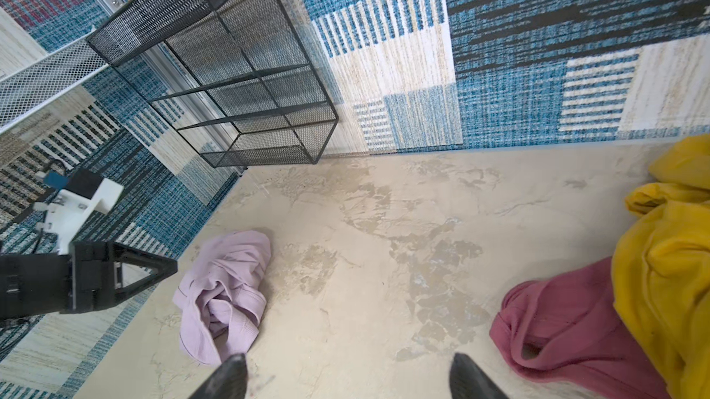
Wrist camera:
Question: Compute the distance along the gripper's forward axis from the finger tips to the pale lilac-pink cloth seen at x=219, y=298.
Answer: 10.9 inches

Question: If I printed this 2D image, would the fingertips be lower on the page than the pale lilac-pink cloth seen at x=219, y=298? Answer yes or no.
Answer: Yes

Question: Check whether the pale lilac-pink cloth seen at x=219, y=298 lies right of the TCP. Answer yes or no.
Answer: No

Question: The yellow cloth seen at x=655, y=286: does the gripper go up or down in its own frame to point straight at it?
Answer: Down

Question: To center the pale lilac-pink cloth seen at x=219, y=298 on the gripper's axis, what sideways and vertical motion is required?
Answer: Left by 7.8 inches, down by 8.6 inches

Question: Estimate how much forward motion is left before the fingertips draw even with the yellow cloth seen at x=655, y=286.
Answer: 3.5 inches

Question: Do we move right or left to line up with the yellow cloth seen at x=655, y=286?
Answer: Right

